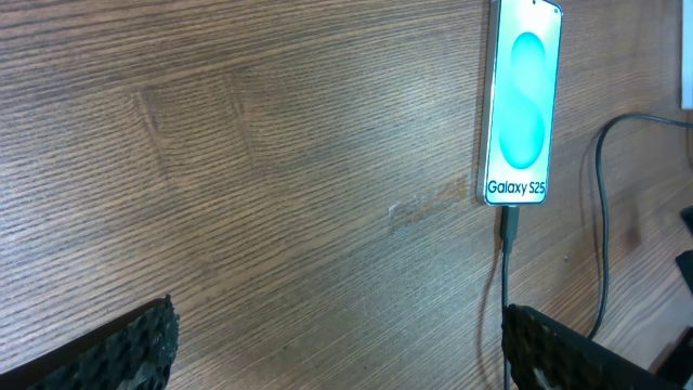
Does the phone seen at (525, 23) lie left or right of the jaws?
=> Looks like right.
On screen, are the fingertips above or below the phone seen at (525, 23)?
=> In the picture, the fingertips are below the phone seen at (525, 23).
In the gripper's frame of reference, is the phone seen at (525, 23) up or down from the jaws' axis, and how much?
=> It's 2.9 in up.
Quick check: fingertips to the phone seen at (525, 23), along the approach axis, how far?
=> 7.5 in ahead.
